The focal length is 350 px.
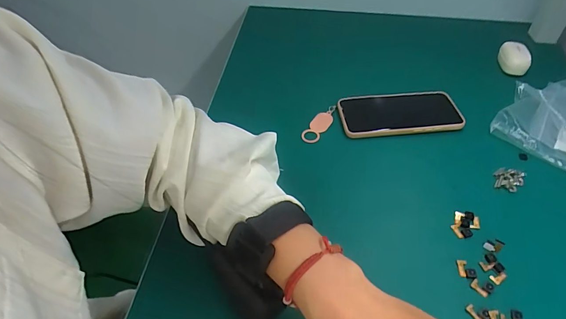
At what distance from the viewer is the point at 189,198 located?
272 millimetres

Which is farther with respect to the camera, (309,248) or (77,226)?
(77,226)

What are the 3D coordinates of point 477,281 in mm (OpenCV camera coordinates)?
(179, 112, 302)

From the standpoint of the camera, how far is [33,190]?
0.225 m

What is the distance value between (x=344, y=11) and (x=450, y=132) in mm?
333

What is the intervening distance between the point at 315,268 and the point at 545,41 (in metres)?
0.693

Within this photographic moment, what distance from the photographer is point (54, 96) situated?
222 mm

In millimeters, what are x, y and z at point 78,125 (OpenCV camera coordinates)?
(-126, -21, 231)

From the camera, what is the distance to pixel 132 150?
0.251 meters

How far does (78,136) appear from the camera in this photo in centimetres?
23.1

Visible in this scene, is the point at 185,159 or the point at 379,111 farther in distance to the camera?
the point at 379,111

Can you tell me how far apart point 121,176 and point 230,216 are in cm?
8.0

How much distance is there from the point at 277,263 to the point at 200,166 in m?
0.090

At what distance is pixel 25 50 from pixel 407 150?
374 mm

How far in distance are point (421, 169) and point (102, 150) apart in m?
0.329

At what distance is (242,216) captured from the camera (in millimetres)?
247

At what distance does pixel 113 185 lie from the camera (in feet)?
0.847

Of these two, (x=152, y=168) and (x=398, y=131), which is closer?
(x=152, y=168)

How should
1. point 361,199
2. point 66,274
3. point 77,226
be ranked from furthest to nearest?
point 361,199
point 77,226
point 66,274

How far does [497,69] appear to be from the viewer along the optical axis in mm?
565

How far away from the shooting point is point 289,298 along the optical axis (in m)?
0.227

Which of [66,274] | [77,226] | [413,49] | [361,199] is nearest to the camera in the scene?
[66,274]

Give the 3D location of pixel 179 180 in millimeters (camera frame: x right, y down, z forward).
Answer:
(-76, 16, 269)
